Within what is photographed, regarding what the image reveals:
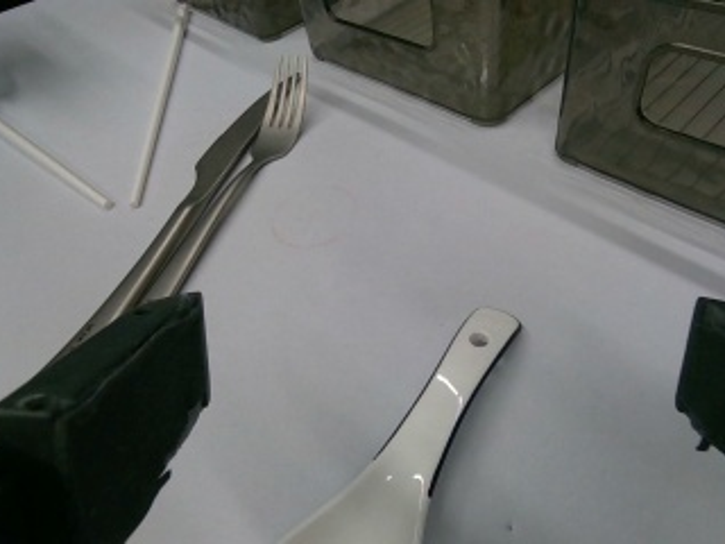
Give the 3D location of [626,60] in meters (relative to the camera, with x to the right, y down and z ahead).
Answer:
(0.094, -0.075, 0.169)

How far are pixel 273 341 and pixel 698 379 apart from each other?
0.14 m

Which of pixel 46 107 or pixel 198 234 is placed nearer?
pixel 198 234

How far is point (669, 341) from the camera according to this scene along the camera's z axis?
15.5 cm

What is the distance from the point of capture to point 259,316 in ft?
0.63

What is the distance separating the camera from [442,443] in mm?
138

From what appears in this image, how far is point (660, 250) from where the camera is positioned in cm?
17.8

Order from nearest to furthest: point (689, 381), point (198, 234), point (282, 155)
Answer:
1. point (689, 381)
2. point (198, 234)
3. point (282, 155)

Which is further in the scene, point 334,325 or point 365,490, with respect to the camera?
point 334,325

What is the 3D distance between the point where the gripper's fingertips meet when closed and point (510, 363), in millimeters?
63

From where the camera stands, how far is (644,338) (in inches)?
6.19

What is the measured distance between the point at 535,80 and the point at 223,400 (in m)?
0.21

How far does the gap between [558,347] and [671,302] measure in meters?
0.04

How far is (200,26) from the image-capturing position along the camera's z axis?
0.38 metres

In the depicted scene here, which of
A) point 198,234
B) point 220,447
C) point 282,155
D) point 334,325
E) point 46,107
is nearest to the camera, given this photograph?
point 220,447

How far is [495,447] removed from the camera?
0.474ft

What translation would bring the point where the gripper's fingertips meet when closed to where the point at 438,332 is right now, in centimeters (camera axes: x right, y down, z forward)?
(1.2, 1.3, 6.2)

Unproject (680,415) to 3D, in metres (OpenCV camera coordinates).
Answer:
(0.095, 0.043, 0.140)

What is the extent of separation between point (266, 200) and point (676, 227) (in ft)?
0.58

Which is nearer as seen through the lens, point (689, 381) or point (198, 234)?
point (689, 381)

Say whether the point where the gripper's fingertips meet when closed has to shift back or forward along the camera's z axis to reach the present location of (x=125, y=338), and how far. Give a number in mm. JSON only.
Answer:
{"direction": "back", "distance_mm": 41}

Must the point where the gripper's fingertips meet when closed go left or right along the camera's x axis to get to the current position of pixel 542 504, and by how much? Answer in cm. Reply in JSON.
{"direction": "right", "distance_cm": 3.4}

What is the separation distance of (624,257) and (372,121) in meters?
0.14

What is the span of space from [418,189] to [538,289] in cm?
7.4

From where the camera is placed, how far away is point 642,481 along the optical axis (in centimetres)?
13.1

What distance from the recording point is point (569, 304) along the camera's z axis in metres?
0.17

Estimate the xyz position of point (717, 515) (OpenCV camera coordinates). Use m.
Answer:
(0.093, 0.064, 0.122)
